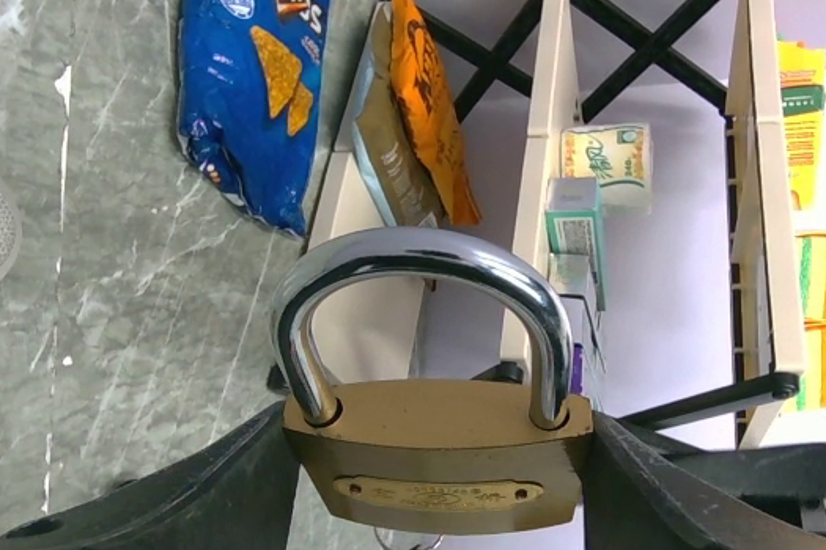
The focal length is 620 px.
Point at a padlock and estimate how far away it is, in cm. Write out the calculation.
Pixel: (428, 456)
Opposite edges: (289, 399), (570, 364)
Size in the image = sqrt((570 - 289)**2 + (399 - 364)**2) = 283 px
Physical size ~ 5.7 cm
Depth = focal length * physical size / size in the image = 620 * 5.7 / 283 = 12.5 cm
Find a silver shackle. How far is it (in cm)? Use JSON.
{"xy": [383, 252], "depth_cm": 9.5}
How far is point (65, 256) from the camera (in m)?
0.360
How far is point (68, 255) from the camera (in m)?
0.361
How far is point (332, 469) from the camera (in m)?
0.134
